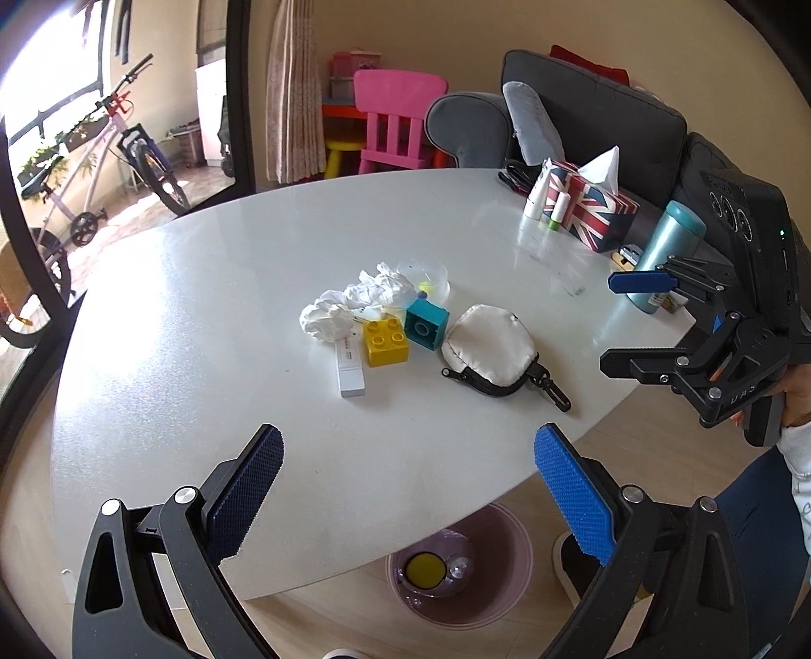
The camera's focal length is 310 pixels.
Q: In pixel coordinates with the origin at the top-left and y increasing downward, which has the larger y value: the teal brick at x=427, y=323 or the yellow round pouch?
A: the yellow round pouch
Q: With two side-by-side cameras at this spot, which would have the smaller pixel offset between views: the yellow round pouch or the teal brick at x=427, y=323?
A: the yellow round pouch
